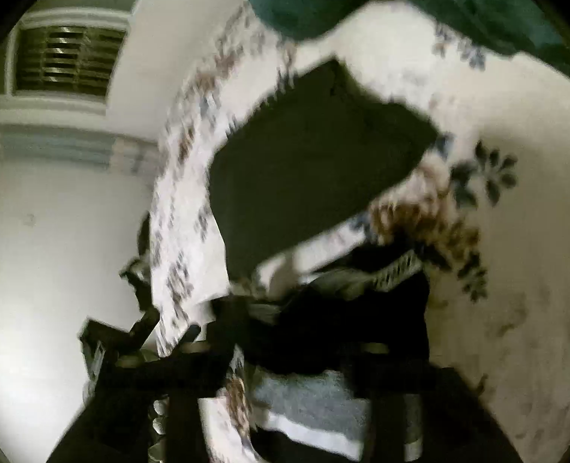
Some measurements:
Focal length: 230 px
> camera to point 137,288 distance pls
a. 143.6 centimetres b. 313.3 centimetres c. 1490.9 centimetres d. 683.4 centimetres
a. 143.6 centimetres
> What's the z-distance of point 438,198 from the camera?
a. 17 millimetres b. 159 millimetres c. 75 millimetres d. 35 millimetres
b. 159 millimetres
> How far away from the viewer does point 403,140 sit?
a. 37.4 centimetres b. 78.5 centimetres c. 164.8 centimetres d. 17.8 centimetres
d. 17.8 centimetres
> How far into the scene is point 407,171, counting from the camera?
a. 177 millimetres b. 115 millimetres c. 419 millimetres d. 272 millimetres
a. 177 millimetres
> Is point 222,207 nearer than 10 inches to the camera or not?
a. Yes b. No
b. No
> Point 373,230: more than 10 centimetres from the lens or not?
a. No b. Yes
b. Yes
